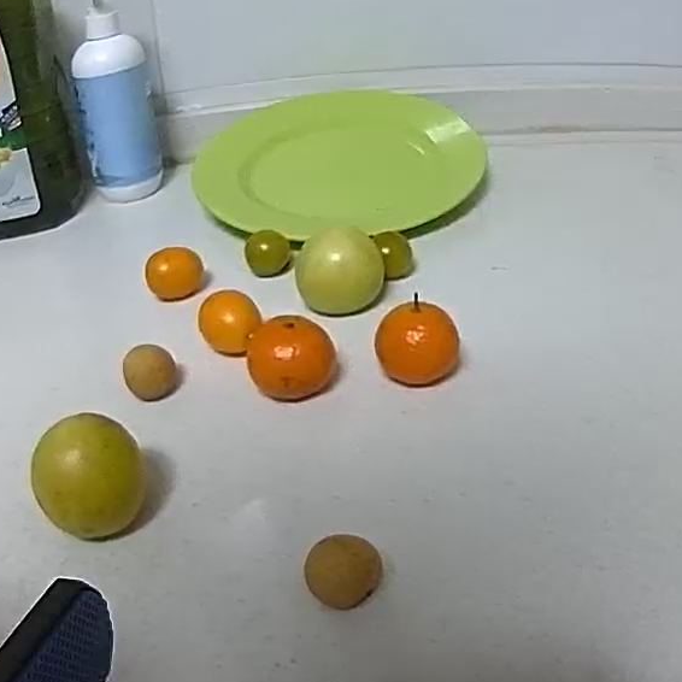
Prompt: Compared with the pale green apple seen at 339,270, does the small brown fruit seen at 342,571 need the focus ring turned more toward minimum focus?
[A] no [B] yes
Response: [B]

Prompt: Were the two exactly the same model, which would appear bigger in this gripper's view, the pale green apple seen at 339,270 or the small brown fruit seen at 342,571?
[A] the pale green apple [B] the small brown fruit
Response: [B]

